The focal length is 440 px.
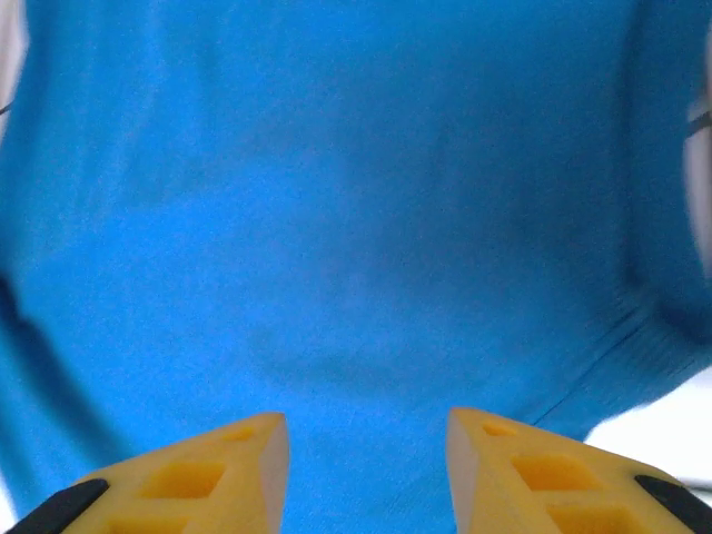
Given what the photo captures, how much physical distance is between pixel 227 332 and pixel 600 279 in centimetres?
15.3

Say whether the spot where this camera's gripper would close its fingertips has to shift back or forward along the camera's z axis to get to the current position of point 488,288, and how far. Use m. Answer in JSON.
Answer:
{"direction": "forward", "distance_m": 0.053}

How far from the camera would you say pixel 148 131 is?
0.749ft

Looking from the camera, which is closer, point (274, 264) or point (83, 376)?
point (274, 264)

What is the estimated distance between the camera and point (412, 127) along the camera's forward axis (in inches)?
6.17

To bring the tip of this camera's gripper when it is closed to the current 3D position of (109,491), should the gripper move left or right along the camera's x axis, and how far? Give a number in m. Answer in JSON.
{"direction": "left", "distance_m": 0.037}

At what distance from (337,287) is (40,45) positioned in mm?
261

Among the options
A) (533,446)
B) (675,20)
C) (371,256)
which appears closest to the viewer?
(533,446)

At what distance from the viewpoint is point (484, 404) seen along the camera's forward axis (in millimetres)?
148

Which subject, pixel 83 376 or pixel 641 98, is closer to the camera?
pixel 641 98

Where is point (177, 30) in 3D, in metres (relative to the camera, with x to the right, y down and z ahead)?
(-0.088, -0.119, 0.215)

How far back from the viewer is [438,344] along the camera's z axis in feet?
0.508

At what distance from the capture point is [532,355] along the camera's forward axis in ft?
0.459

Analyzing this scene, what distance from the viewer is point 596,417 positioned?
0.132 m

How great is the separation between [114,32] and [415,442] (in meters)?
0.261

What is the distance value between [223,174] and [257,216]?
0.095 ft

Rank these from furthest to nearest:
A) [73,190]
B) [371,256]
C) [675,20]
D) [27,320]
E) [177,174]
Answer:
[27,320], [73,190], [177,174], [371,256], [675,20]

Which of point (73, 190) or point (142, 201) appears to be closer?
point (142, 201)

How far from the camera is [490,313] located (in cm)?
14.6

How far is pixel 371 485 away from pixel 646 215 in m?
0.133

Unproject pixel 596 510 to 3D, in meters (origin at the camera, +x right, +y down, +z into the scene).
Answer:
(0.032, 0.031, 0.057)

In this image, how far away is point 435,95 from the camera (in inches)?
5.99

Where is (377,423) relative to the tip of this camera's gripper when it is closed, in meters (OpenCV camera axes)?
(0.006, 0.023, 0.074)

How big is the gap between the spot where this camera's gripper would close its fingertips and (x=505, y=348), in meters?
0.070

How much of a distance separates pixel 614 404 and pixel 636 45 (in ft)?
0.340

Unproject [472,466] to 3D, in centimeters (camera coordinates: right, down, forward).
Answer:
(1.9, 3.3, 7.3)

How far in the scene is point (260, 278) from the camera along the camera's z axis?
19.3 centimetres
